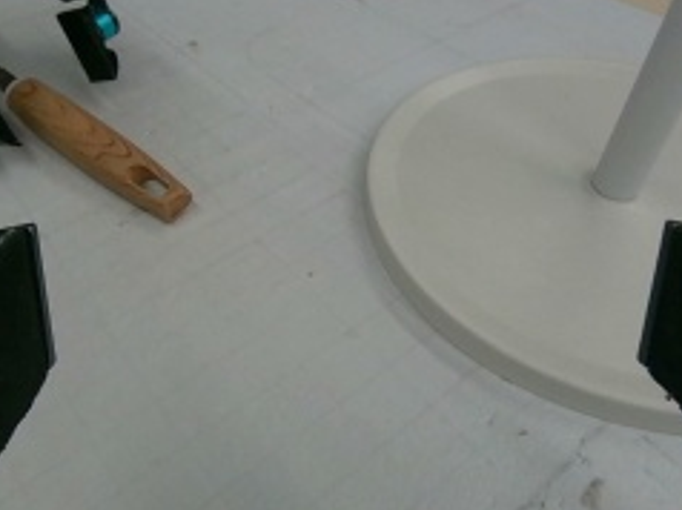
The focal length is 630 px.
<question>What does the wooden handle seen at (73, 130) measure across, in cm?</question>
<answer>2.1 centimetres</answer>
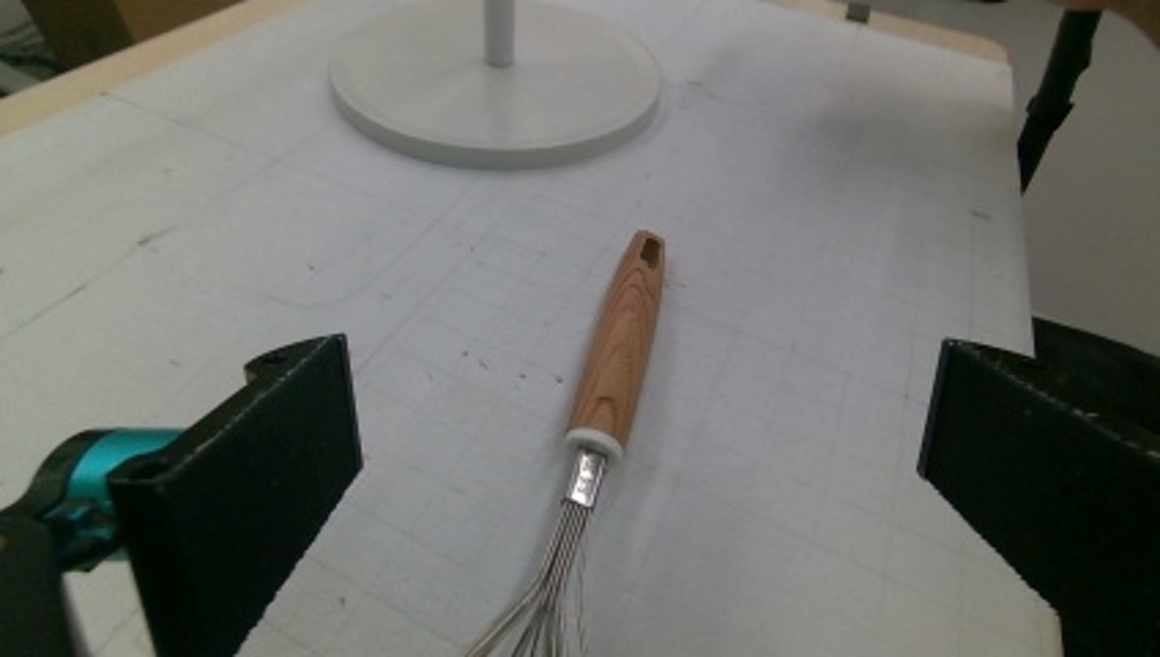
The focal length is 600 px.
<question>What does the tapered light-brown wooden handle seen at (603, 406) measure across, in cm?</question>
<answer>2.2 centimetres</answer>
